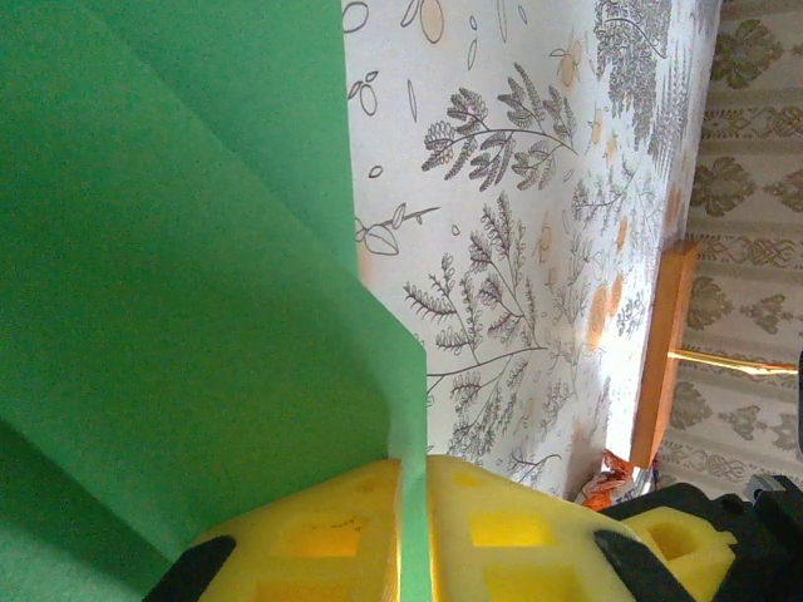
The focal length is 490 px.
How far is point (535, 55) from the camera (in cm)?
15.0
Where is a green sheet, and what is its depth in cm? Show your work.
Position in the image: (198, 364)
Edge pixels: (56, 463), (297, 219)
Size in pixels = sqrt((297 - 56)**2 + (463 - 219)**2) = 343 px
Actual size ~ 4.1 cm
Depth = focal length * actual size / size in pixels = 490 * 4.1 / 343 = 5.9 cm
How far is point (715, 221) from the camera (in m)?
0.575
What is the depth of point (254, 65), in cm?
7.0
